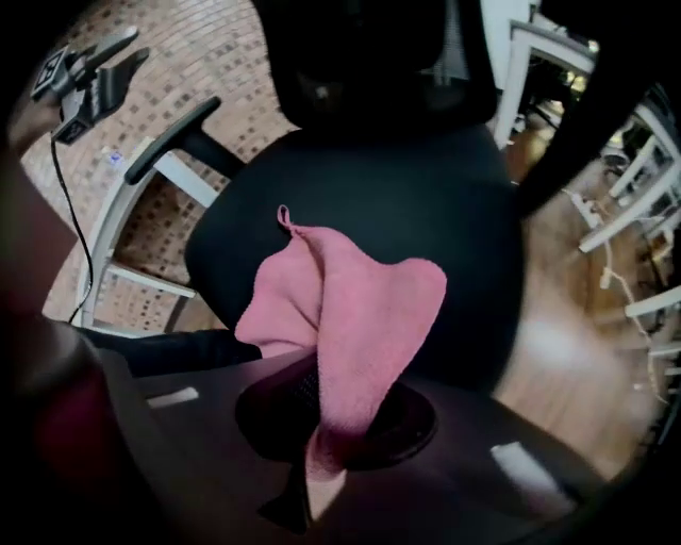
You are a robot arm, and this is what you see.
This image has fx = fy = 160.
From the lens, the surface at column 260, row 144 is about 84.3 centimetres away.
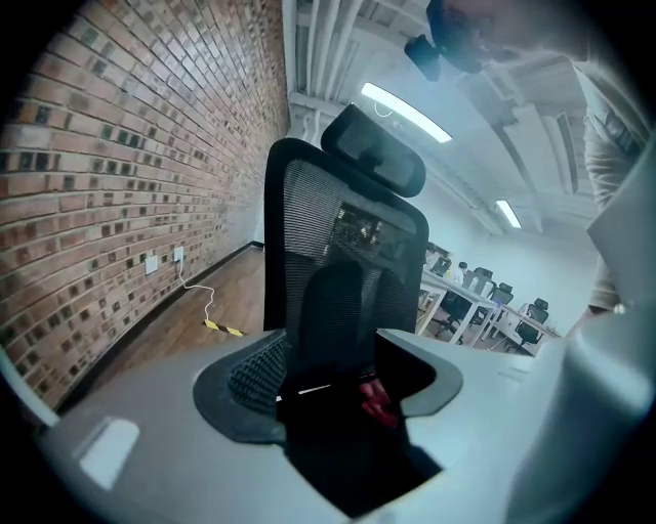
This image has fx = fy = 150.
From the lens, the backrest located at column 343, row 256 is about 30.9 centimetres away.
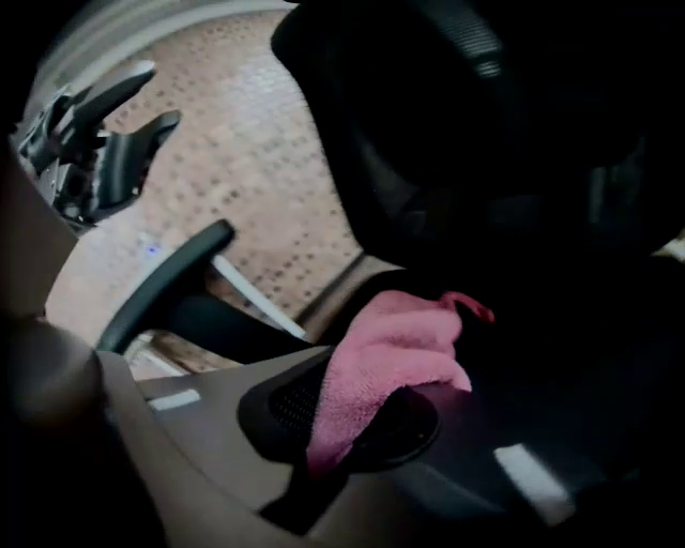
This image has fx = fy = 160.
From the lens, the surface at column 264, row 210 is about 79.2 centimetres away.
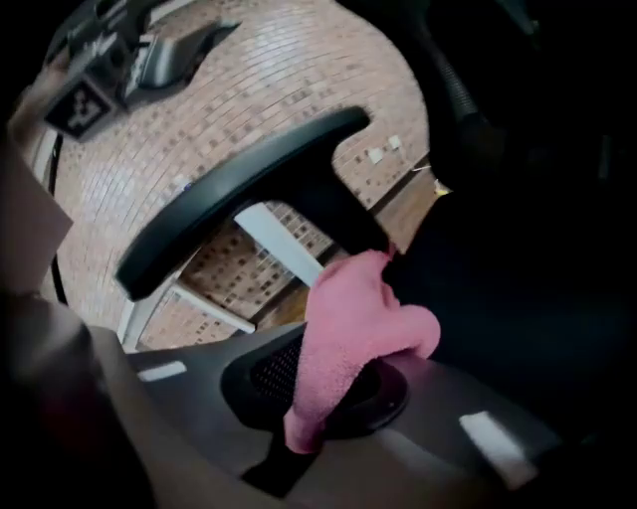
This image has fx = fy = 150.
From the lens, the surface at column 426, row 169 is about 109.8 centimetres away.
